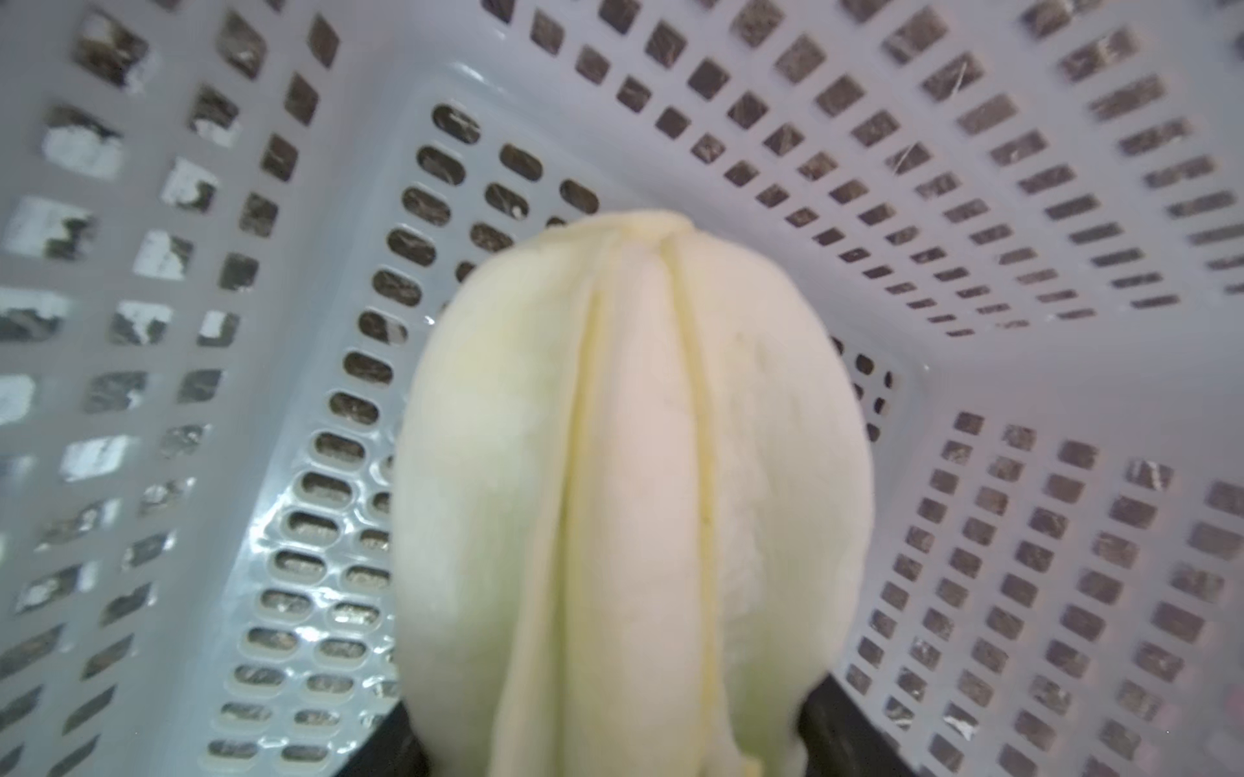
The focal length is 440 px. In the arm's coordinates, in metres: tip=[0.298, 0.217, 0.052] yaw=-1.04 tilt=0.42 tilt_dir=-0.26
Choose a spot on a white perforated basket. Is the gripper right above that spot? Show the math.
White perforated basket: pixel (935, 238)
Where the gripper would land: (574, 546)
Gap right in the picture ≈ 0.076 m
Gap up in the picture ≈ 0.080 m
Picture right, in the arm's axes = (cos(yaw), sin(yaw)) = (cos(-1.04), sin(-1.04)) = (0.506, -0.862)
Picture up, in the arm's axes = (-sin(yaw), cos(yaw)) = (0.862, 0.506)
Move = gap right × picture right + gap up × picture up = 0.076 × (0.506, -0.862) + 0.080 × (0.862, 0.506) = (0.107, -0.025) m
New position = tip + move = (0.298, 0.217) + (0.107, -0.025) = (0.405, 0.192) m
Distance to move = √(0.107² + (-0.025)²) = 0.110 m
Lined up (within 0.02 m)? 0.110 ≥ 0.02, so no
